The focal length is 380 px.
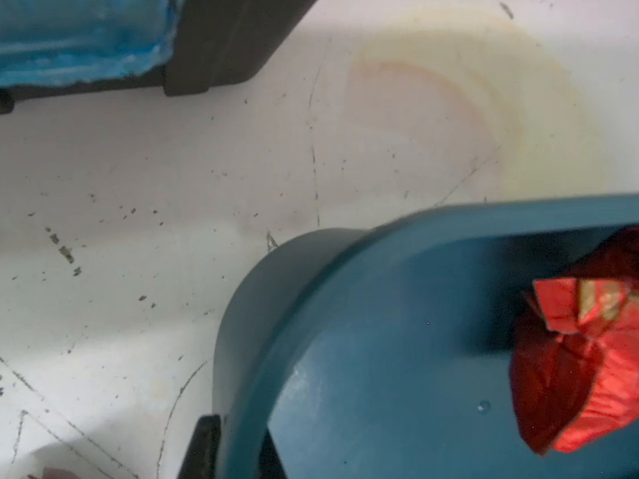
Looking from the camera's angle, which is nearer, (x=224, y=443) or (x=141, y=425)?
(x=224, y=443)

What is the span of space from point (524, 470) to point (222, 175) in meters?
0.178

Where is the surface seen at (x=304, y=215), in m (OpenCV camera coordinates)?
(-0.008, -0.010, 0.160)

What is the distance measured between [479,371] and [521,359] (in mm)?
30

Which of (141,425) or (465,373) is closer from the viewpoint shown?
(141,425)

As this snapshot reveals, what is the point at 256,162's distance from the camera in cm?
15.1

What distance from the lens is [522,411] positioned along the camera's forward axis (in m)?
0.153

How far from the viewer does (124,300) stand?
0.131m

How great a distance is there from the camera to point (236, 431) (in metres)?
0.069

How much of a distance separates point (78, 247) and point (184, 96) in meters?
0.068

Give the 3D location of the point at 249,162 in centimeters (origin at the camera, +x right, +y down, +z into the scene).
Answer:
(-2.9, -2.9, 15.0)

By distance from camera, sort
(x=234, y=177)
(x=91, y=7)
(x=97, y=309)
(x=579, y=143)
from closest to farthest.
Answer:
(x=91, y=7) → (x=97, y=309) → (x=234, y=177) → (x=579, y=143)

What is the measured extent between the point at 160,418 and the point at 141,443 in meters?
0.011

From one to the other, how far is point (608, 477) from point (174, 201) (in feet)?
0.760

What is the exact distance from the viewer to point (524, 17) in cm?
20.6

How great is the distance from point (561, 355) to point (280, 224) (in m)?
0.099

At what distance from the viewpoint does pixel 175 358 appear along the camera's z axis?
0.455 feet

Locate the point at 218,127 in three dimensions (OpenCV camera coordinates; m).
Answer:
(-0.041, -0.042, 0.145)

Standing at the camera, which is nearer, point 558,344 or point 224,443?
point 224,443

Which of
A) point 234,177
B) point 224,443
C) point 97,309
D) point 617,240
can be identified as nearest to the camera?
point 224,443

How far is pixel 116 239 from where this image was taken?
12.9cm

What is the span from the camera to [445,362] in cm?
17.6

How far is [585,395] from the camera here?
141mm
